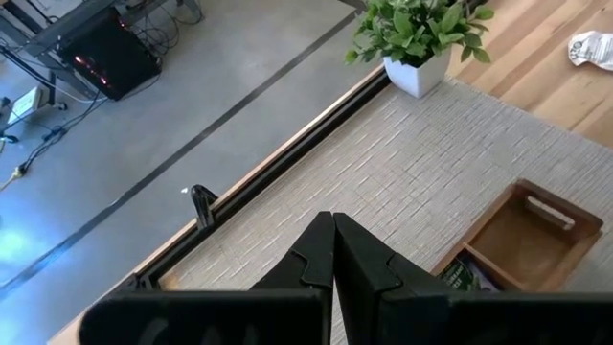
distance camera to the spot at pixel [102, 220] (inches): 73.1
distance camera to the spot at pixel [335, 93] (inches): 70.0
distance camera to the dark sachet at pixel [465, 279] (inches): 11.0
distance camera to the grey mat at pixel [412, 173] (inches): 15.7
distance camera to the spot at pixel [368, 89] (inches): 18.8
distance camera to the spot at pixel [302, 81] (inches): 75.9
foreground pick, the spot at pixel [482, 282] vs the spot at pixel [35, 53]: spot at pixel [482, 282]
distance from camera to the spot at pixel [441, 46] (inches): 14.8
